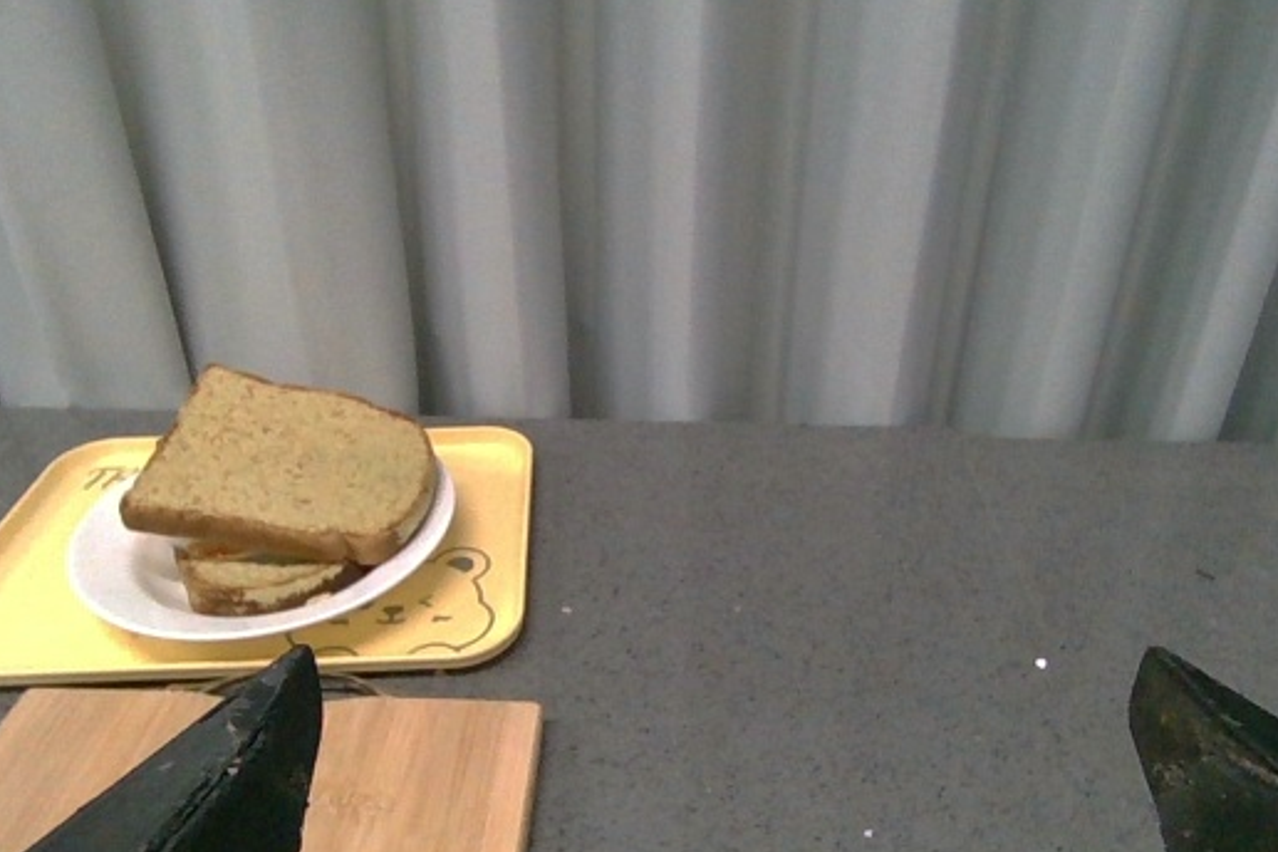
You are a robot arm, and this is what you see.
- Give an estimate of the overall length of the top slice. I need it in centimeters.
- 14.0 cm
- distance camera the top slice
I need it in centimeters.
- 50.7 cm
